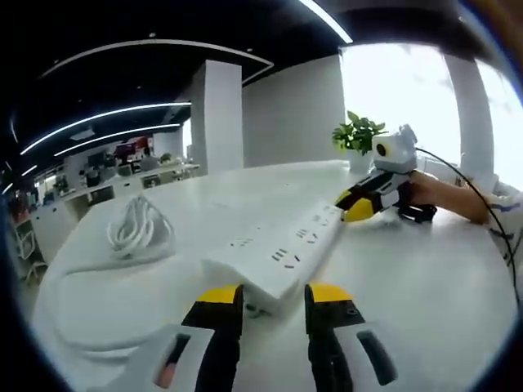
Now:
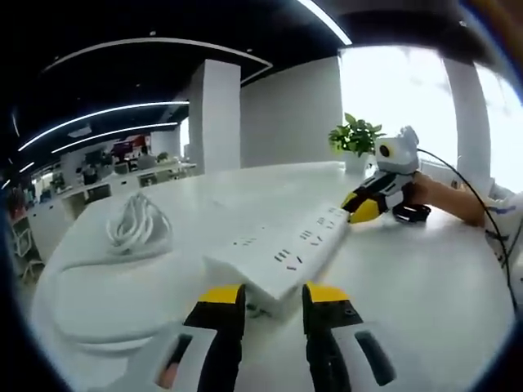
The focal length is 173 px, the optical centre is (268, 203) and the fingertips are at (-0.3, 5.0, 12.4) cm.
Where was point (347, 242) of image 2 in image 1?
[342, 241]
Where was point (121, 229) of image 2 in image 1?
[122, 233]
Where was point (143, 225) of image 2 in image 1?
[144, 229]
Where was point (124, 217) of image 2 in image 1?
[126, 220]
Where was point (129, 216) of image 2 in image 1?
[130, 220]
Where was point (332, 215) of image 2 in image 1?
[326, 213]
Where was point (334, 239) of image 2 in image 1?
[329, 237]
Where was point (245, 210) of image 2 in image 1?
[248, 211]
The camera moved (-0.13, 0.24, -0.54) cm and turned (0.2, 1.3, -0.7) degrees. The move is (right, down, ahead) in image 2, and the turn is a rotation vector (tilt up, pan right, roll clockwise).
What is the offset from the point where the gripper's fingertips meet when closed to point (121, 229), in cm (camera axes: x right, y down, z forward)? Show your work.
In image 1: (122, 233)
Lens distortion: too large to triangulate
Depth ≈ 18.0 cm
Right of the camera ≈ -21.4 cm
Down from the camera ≈ 3.8 cm
From the fingertips = (right, down, depth) - fingertips = (-21.4, 3.8, 18.0) - (-0.3, 5.0, 12.4) = (-21.1, -1.2, 5.6) cm
Between the fingers? no
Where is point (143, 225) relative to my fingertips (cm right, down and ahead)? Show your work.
In image 1: (144, 229)
Lens distortion: too large to triangulate
Depth ≈ 19.5 cm
Right of the camera ≈ -17.6 cm
Down from the camera ≈ 3.1 cm
From the fingertips = (right, down, depth) - fingertips = (-17.6, 3.1, 19.5) - (-0.3, 5.0, 12.4) = (-17.3, -1.9, 7.1) cm
Between the fingers? no
